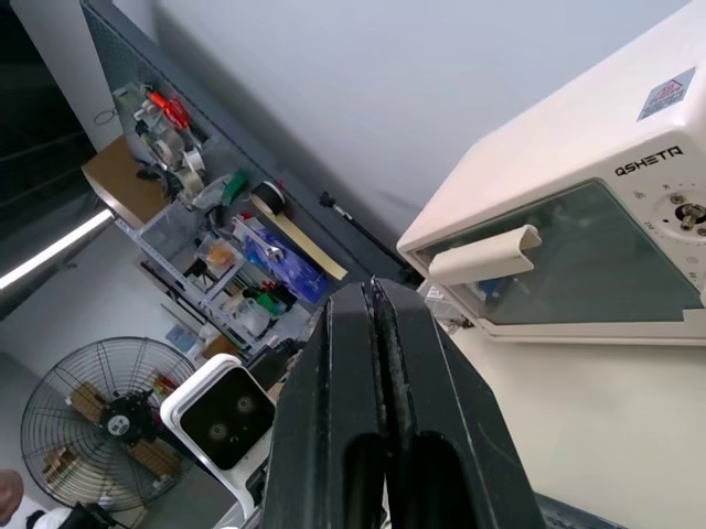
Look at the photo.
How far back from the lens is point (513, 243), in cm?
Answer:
32.3
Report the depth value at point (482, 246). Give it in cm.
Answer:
36.1
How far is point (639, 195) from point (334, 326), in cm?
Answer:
26.2
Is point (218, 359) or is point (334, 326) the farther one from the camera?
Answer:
point (218, 359)
